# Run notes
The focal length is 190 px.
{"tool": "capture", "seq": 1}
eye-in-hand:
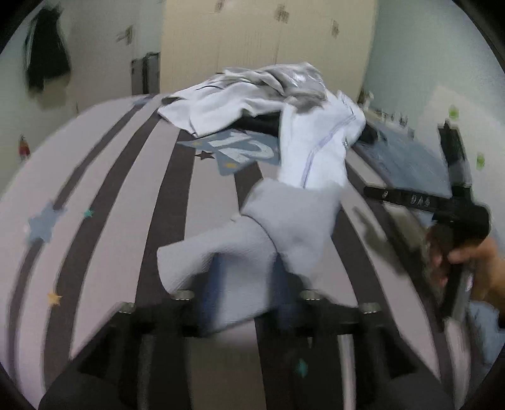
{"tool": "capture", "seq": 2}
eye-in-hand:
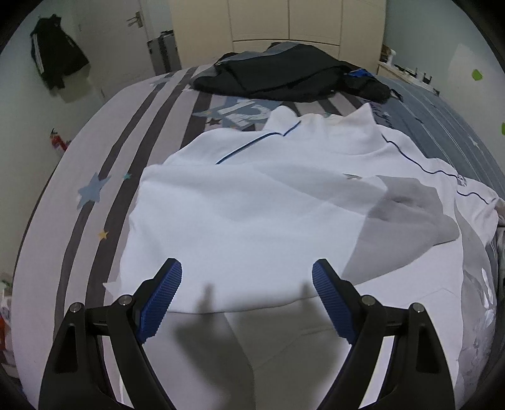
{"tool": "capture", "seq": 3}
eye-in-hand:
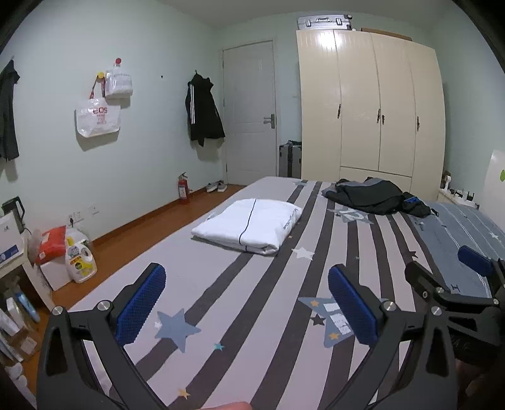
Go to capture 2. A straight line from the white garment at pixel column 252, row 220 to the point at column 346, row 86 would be 20.4 in long.
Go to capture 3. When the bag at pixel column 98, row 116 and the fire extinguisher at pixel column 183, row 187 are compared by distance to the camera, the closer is the bag.
